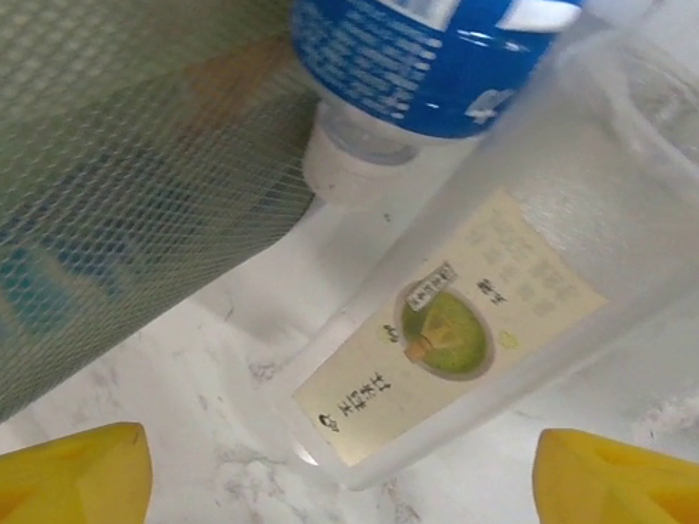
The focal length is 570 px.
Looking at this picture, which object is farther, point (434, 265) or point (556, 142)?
point (434, 265)

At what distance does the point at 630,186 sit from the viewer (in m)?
0.113

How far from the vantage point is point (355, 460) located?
201 millimetres

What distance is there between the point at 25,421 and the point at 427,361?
84.6 cm

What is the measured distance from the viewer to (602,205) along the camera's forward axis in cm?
11.5

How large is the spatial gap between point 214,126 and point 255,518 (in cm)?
35.5

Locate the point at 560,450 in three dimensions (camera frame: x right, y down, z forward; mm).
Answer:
(31, 28, 85)

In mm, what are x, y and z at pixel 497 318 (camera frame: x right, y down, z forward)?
(35, 13, 136)

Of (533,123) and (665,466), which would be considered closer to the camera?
(665,466)

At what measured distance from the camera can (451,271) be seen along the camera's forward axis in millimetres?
140

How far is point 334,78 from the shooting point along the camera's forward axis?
131mm

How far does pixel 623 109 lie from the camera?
0.372ft

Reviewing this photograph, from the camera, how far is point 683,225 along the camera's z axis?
0.355ft

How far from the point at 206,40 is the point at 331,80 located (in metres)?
0.037

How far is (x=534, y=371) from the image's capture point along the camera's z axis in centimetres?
13.7

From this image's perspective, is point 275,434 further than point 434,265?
Yes

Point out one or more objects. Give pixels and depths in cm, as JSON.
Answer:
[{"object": "pale label", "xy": [454, 334], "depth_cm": 14.7}]

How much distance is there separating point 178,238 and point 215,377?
8.42 inches
